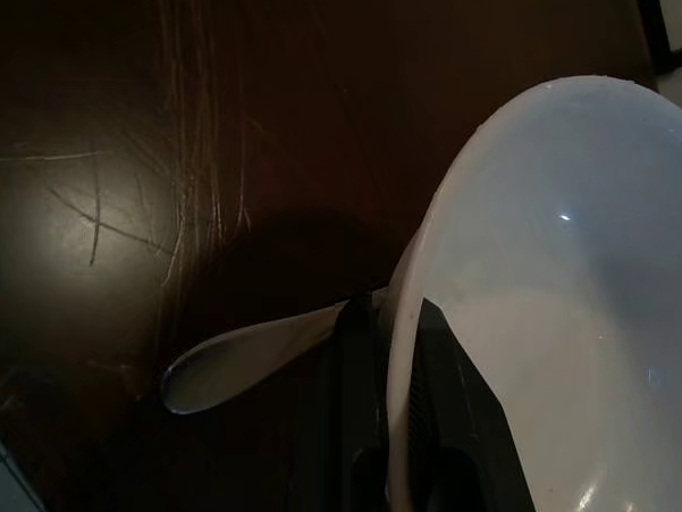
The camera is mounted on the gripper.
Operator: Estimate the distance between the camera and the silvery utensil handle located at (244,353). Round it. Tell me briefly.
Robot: About 11 cm from the camera.
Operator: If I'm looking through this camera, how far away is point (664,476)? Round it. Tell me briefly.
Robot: The camera is 14 cm from point (664,476).
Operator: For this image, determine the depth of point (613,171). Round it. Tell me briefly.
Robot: 13 cm from the camera.
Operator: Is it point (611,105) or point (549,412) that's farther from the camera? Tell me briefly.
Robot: Point (549,412) lies farther out.
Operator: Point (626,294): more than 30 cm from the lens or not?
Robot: no
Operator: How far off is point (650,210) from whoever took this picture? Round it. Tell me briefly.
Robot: 14 cm from the camera.
